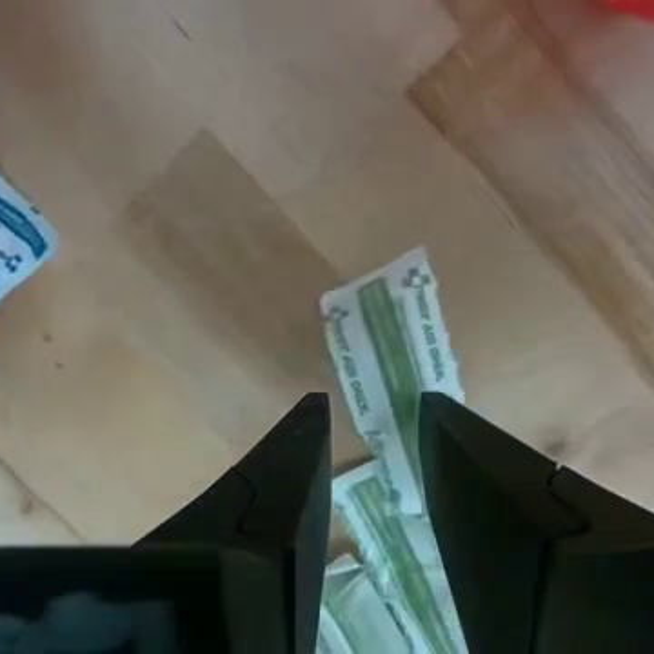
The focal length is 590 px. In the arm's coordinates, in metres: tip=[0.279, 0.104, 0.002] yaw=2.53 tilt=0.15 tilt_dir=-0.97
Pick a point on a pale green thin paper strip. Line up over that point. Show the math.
Pale green thin paper strip: at (393, 355)
Spot straight below the gripper: (391, 401)
Offset right in the image ≈ 0.000 m
Offset up in the image ≈ 0.011 m
Image right, in the arm's axes = (cos(yaw), sin(yaw)) = (cos(2.53), sin(2.53)) = (-0.819, 0.574)
Image up, in the arm's axes = (-sin(yaw), cos(yaw)) = (-0.574, -0.819)
Move = offset right * image right + offset up * image up = 0.000 * (-0.819, 0.574) + 0.011 * (-0.574, -0.819) = (-0.006, -0.009) m
Target = tip + move = (0.279, 0.104) + (-0.006, -0.009) = (0.273, 0.095) m
Distance to move = sqrt((-0.006)^2 + (-0.009)^2) = 0.011 m
Lined up before the move (within 0.02 m)? 0.011 < 0.02, so yes
